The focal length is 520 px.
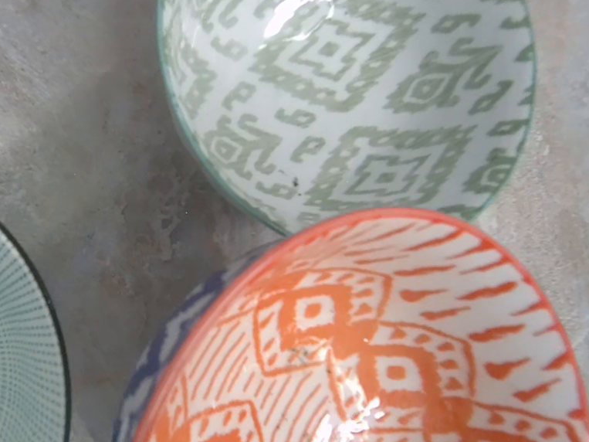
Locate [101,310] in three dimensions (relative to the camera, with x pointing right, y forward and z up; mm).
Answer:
(-68, 177, -31)

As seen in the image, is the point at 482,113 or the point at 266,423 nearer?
the point at 266,423

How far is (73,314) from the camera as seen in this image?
0.17 m

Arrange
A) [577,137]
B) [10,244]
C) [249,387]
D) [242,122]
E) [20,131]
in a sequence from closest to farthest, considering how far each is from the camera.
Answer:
[10,244] < [249,387] < [20,131] < [242,122] < [577,137]

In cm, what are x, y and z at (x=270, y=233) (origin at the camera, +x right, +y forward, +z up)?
(-1.1, 20.9, -0.5)

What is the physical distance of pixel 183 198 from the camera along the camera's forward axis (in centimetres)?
19.5

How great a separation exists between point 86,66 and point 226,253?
3.34 inches

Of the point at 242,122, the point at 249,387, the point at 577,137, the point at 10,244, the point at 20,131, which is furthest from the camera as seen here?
the point at 577,137

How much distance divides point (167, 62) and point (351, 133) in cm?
9.2

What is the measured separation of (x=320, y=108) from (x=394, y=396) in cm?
10.1

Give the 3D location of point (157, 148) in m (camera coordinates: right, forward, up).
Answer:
(-0.051, 0.192, 0.025)

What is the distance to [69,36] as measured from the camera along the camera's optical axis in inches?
7.05

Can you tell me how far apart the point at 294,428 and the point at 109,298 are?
0.07 meters

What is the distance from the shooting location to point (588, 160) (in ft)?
0.92

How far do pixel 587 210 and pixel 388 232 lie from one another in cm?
18.2

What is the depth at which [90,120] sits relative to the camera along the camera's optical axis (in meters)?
0.18

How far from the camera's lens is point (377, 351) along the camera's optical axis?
156mm

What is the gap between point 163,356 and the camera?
0.09 meters

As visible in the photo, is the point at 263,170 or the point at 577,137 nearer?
the point at 263,170

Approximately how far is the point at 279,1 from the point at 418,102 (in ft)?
0.20

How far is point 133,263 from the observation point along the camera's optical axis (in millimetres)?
184

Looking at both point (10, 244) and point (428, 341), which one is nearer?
point (10, 244)

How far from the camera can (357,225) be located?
0.11 meters
